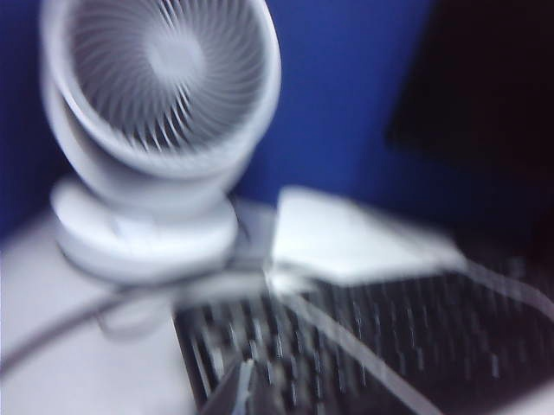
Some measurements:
**Question:** Depth to the spot at pixel x=458, y=239, please.
**Answer:** 612 mm

**Question:** Which is nearer to us in this shot, the spot at pixel x=144, y=245 or the spot at pixel x=61, y=175?
**Answer:** The spot at pixel x=144, y=245

**Question:** Distance of the spot at pixel x=483, y=118 from camera < 800 mm?
**Answer:** Yes

**Question:** Need depth of the spot at pixel x=312, y=344 from the camera.
**Answer:** 298 mm

**Question:** Find the distance between the spot at pixel x=470, y=226 and the camera.
**Answer:** 641 mm

**Question:** Report the depth value at the spot at pixel x=243, y=297.
**Answer:** 327 mm

**Question:** How much distance lies between the spot at pixel x=470, y=226 and the spot at pixel x=144, y=245, point to point?
**Answer:** 504 mm

**Question:** Measure the straight-line distance from the spot at pixel x=243, y=297 to the spot at pixel x=312, y=344.
**Answer:** 69 mm

